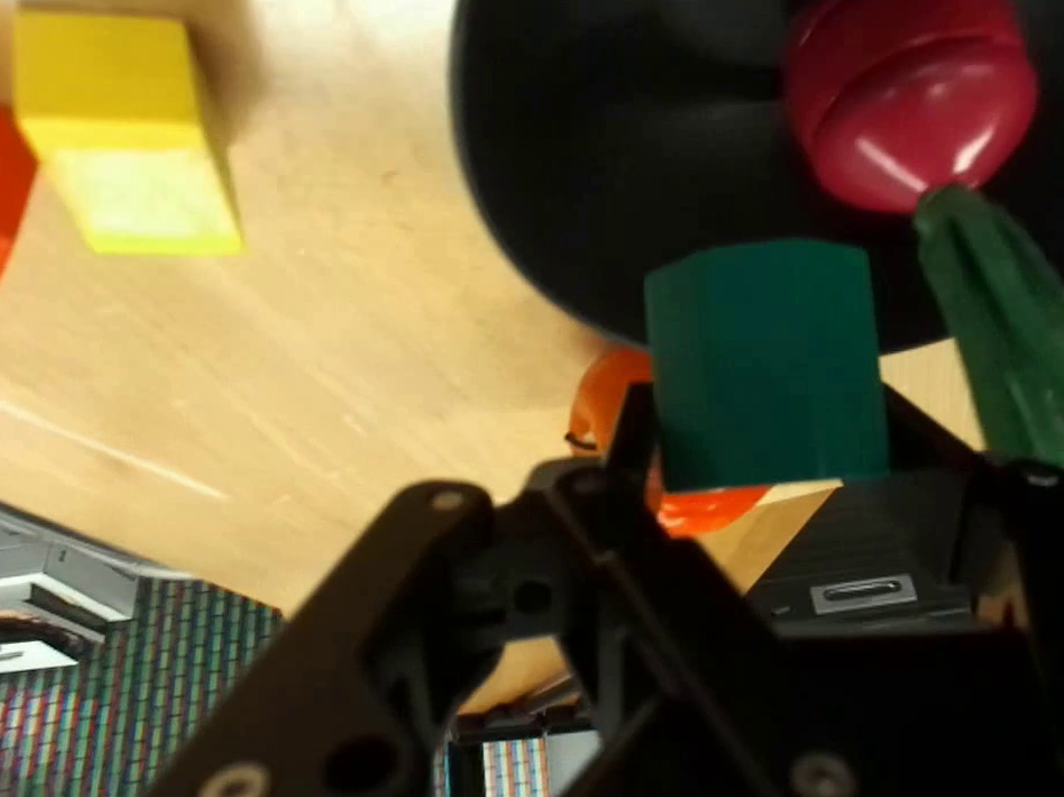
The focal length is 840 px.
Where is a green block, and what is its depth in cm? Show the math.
Location: (762, 315)
Opposite edges: (753, 243), (778, 482)
Apparent span = sqrt((778 - 753)^2 + (482 - 243)^2) = 240 px
True span: about 4.1 cm
Depth = focal length * true span / apparent span = 840 * 4.1 / 240 = 14.3 cm
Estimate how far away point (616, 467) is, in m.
0.128
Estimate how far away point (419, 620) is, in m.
0.094
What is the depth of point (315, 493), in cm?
38.1
